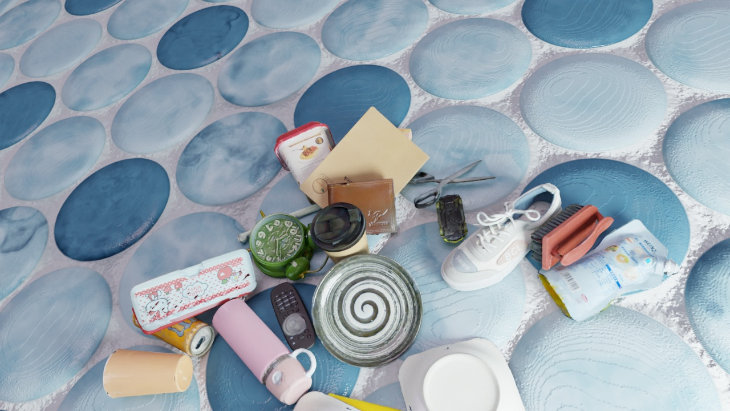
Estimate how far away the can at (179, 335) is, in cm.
91.6
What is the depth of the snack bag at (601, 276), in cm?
81.1
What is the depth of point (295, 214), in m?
1.010
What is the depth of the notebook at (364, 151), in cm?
97.3
